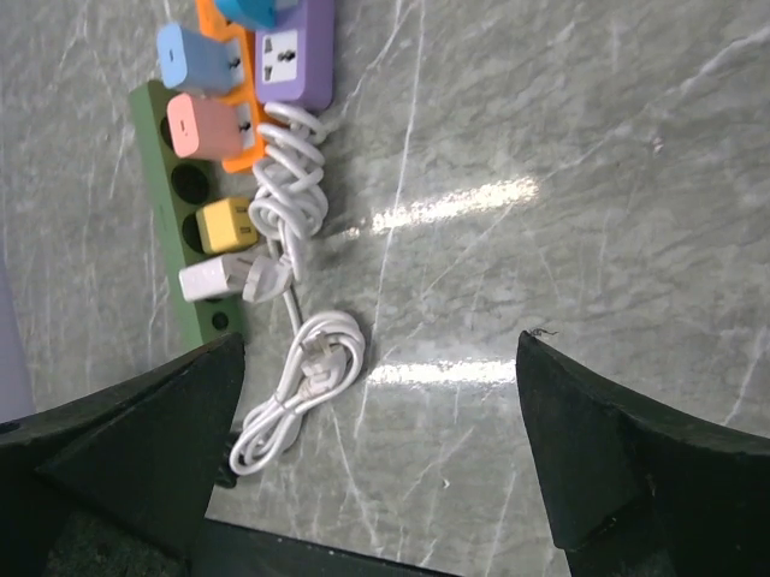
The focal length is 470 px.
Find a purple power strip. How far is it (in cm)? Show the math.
Location: (295, 53)
Opposite edges: (255, 55), (332, 55)
Span in the image = 332 - 255 = 77 px
True span ≈ 5.7 cm
Distance = focal length * true span / span in the image = 470 * 5.7 / 77 = 34.8 cm
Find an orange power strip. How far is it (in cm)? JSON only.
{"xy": [214, 27], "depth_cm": 36.9}
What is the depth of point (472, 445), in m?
0.33
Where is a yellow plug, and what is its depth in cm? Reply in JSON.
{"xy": [225, 227], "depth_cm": 39.5}
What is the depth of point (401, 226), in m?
0.34
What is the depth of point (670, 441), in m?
0.07
